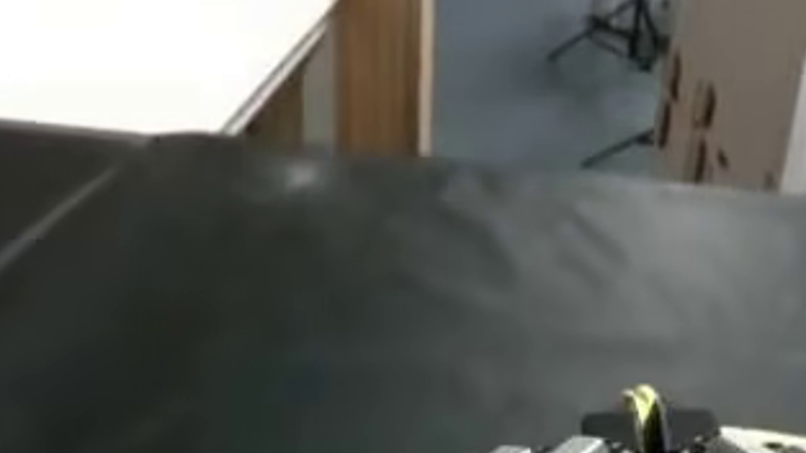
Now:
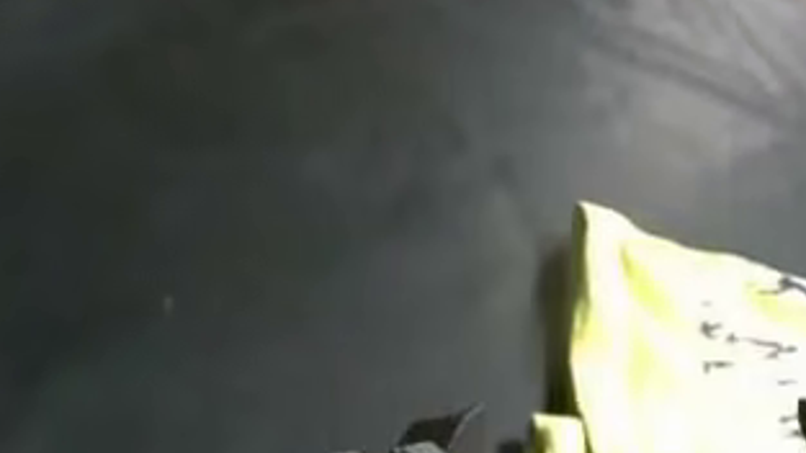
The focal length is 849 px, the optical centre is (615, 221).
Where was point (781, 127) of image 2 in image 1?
[703, 361]
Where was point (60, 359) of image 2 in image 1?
out of view
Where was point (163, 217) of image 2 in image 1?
out of view
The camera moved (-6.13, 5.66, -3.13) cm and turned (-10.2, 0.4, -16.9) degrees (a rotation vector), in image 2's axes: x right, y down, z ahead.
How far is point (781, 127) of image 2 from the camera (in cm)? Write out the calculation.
Same point in image 1: (703, 361)
Lens distortion: small
Without the rotation = (703, 361) rotated by (10.2, -0.4, 16.9) degrees = (674, 229)
Shift in x = 674 − 781 = -107 px
Pixels from centre = 674 − 615 = 59 px
Depth = (focal length × move right − pixels from centre × move ahead) ÷ shift = (849 × (-6.13) − 59 × (-3.13)) ÷ (-107) = (-5204.37 − (-184.67)) ÷ (-107) = -5019.7 ÷ (-107) = 46.9 cm
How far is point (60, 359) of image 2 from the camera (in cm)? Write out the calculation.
Same point in image 1: out of view, so can't triangulate
Depth by eye ≈ 22.0 cm
